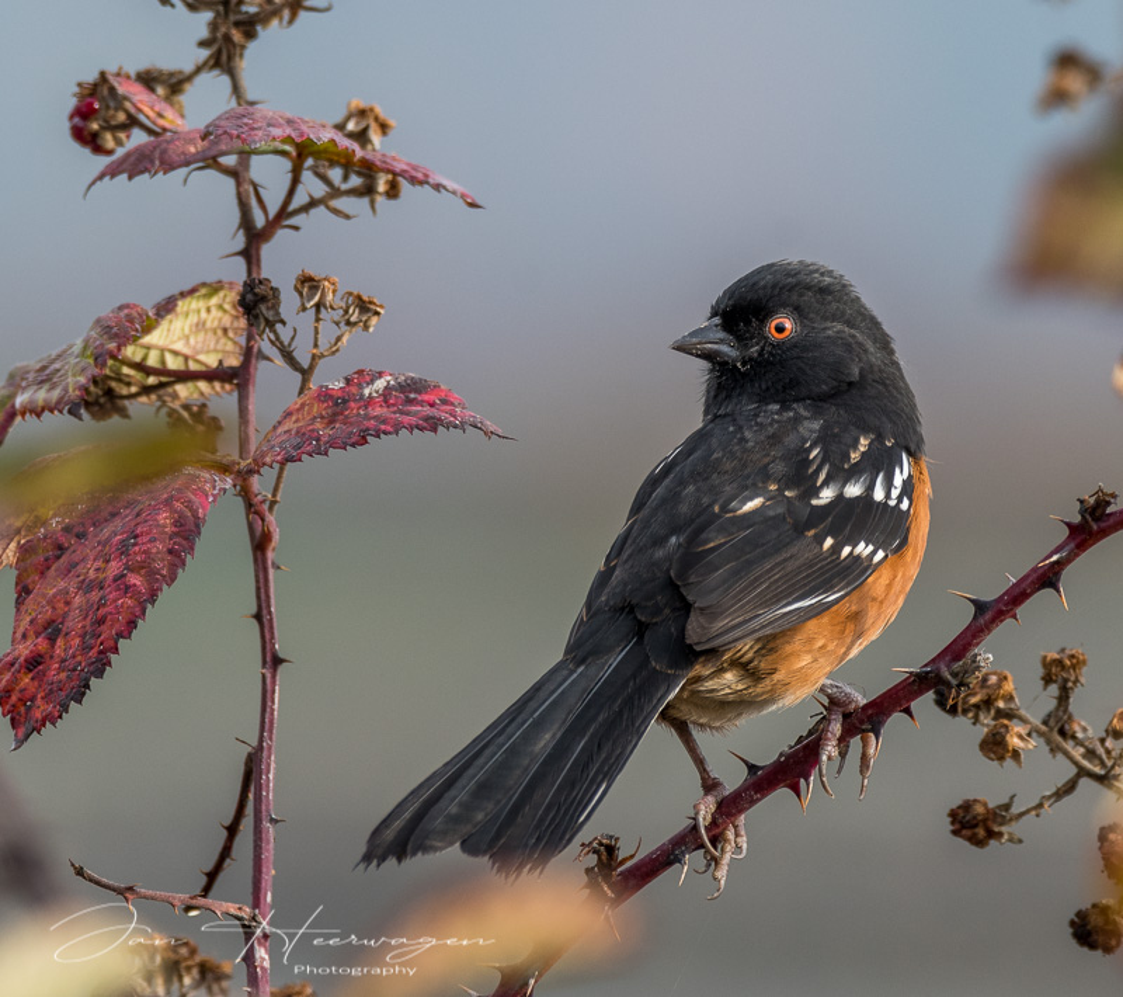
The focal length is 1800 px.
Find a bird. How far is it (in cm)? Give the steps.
Location: (712, 580)
Edges: (499, 867), (892, 339)
Apparent size = √((892 - 499)² + (867 - 339)²) = 658 px
Real size ≈ 18.7 cm
Depth = focal length × real size / apparent size = 1800 × 18.7 / 658 = 51.2 cm
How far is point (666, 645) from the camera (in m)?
0.48
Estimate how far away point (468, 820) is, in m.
0.40
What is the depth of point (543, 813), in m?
0.41
